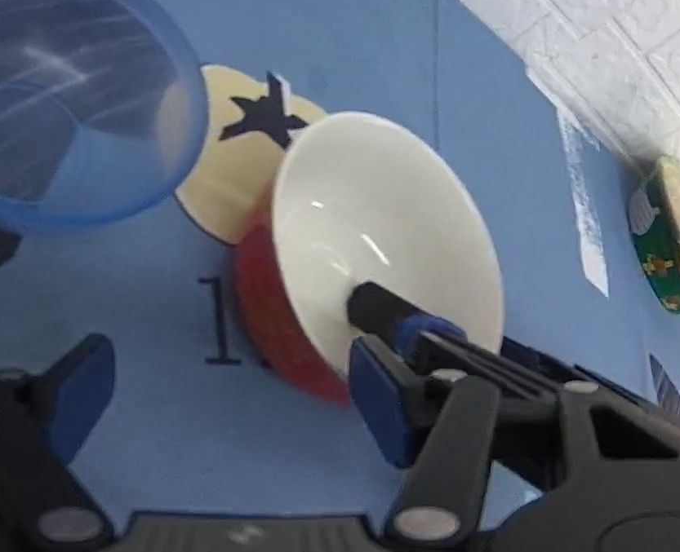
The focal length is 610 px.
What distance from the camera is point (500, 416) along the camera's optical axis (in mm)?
99

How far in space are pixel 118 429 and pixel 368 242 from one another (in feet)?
0.410

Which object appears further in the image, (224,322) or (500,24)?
(500,24)

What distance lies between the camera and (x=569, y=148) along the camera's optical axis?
1.616ft

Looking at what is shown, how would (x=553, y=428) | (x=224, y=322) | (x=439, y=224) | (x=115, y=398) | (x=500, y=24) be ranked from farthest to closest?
(x=500, y=24), (x=439, y=224), (x=224, y=322), (x=115, y=398), (x=553, y=428)

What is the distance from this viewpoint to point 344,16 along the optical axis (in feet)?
1.112

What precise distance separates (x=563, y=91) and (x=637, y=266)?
0.175m

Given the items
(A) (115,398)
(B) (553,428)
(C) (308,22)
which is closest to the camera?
(B) (553,428)

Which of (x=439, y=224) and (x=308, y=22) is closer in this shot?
(x=439, y=224)

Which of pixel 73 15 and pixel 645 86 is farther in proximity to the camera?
pixel 645 86

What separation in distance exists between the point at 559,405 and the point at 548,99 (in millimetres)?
467

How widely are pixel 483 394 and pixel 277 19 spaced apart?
257mm

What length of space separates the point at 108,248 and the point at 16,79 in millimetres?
72

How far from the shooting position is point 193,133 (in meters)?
0.180

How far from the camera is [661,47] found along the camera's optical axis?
46.8cm

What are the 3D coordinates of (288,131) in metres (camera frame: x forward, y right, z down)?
(0.272, -0.023, -0.066)

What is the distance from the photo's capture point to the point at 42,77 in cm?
19.5

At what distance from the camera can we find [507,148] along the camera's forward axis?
0.408 metres

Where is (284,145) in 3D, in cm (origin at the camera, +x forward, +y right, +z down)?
(26.6, -2.4, -5.8)

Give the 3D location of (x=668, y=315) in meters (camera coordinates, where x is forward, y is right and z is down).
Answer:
(0.525, 0.318, 0.046)

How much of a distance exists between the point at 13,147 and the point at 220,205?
82mm

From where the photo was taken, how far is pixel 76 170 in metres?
0.194

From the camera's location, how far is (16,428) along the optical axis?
0.076 meters
